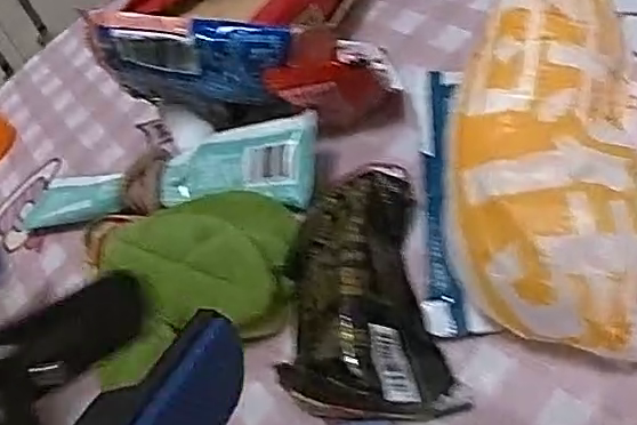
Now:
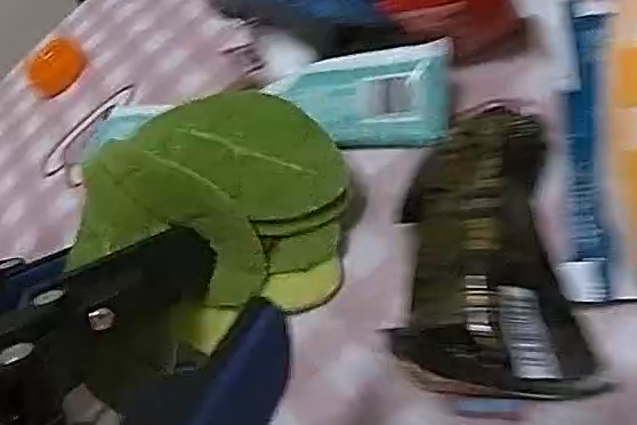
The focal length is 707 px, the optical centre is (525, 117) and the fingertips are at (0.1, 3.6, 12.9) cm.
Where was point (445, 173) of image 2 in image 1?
[322, 230]
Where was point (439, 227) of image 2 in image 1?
[319, 276]
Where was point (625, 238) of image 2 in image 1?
[468, 280]
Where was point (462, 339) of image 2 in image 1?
[339, 371]
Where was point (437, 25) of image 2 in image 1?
[313, 101]
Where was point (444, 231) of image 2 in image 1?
[323, 279]
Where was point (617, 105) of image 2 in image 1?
[457, 167]
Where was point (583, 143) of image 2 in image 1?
[435, 200]
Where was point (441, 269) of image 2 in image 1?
[320, 312]
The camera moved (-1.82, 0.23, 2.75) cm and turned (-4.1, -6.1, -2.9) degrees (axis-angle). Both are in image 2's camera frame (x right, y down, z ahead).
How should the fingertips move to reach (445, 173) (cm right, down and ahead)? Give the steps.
In image 1: (322, 230)
Lens distortion: too large to triangulate
Depth by eye ≈ 16.6 cm
Right of the camera = (x − centre x) × depth / focal length = (445 − 525) × 16.6 / 707 = -1.9 cm
Down from the camera = (y − centre y) × depth / focal length = (173 − 117) × 16.6 / 707 = 1.3 cm
Offset = (right, down, depth) − fingertips = (-1.9, 1.3, 16.6) − (0.1, 3.6, 12.9) = (-2.0, -2.3, 3.7) cm
Between the fingers? no
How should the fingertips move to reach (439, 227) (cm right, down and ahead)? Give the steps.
In image 1: (319, 276)
Lens distortion: too large to triangulate
Depth by eye ≈ 15.8 cm
Right of the camera = (x − centre x) × depth / focal length = (439 − 525) × 15.8 / 707 = -1.9 cm
Down from the camera = (y − centre y) × depth / focal length = (227 − 117) × 15.8 / 707 = 2.5 cm
Offset = (right, down, depth) − fingertips = (-1.9, 2.5, 15.8) − (0.1, 3.6, 12.9) = (-2.0, -1.1, 2.9) cm
Between the fingers? no
